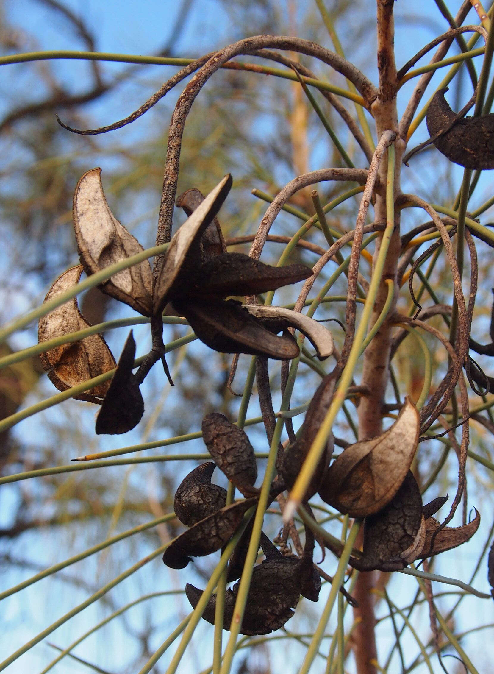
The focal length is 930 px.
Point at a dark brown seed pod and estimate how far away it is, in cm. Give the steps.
Location: (187, 243)
Endpoints: (154, 313), (228, 173)
Apparent span = sqrt((228 - 154)**2 + (313 - 173)**2) = 158 px
Real span ~ 3.0 cm
Distance = focal length * real span / apparent span = 930 * 3.0 / 158 = 17.7 cm
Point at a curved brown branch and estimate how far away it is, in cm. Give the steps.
Location: (358, 242)
Endpoints: (342, 361), (384, 133)
Apparent span = sqrt((384 - 342)**2 + (361 - 133)**2) = 232 px
Real span ~ 4.8 cm
Distance = focal length * real span / apparent span = 930 * 4.8 / 232 = 19.2 cm
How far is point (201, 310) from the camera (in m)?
0.18
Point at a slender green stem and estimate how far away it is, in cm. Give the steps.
Location: (352, 357)
Endpoints: (288, 516), (393, 144)
Apparent span = sqrt((393 - 288)**2 + (516 - 144)**2) = 387 px
Real span ~ 6.3 cm
Distance = focal length * real span / apparent span = 930 * 6.3 / 387 = 15.1 cm
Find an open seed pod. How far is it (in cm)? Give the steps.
Location: (109, 245)
Endpoints: (78, 182), (144, 315)
Apparent span = sqrt((144 - 78)**2 + (315 - 182)**2) = 148 px
Real span ~ 3.1 cm
Distance = focal length * real span / apparent span = 930 * 3.1 / 148 = 19.5 cm
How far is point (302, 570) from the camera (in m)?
0.19
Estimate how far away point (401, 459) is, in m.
0.18
